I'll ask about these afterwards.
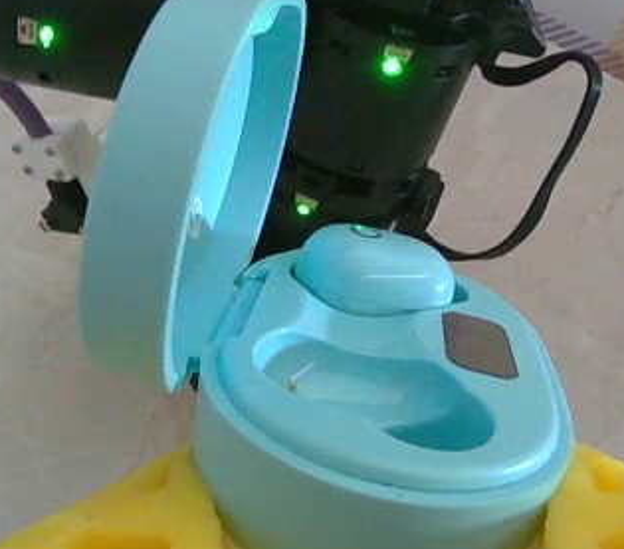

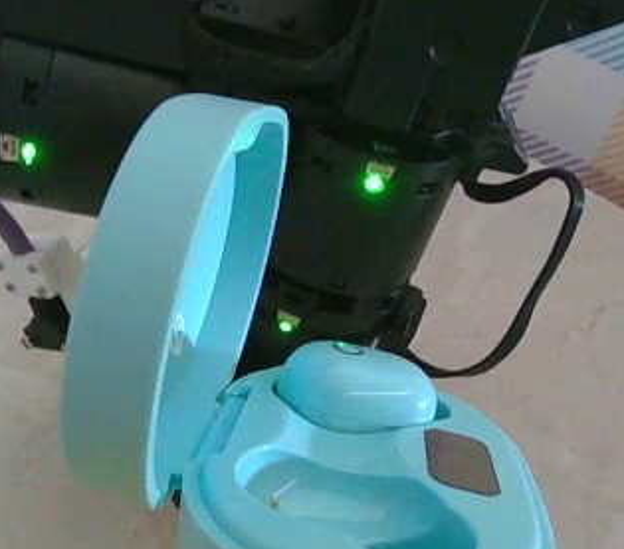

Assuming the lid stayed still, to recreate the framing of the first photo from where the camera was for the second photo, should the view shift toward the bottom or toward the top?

toward the bottom

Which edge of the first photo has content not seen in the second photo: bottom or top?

bottom

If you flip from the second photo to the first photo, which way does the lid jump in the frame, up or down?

up

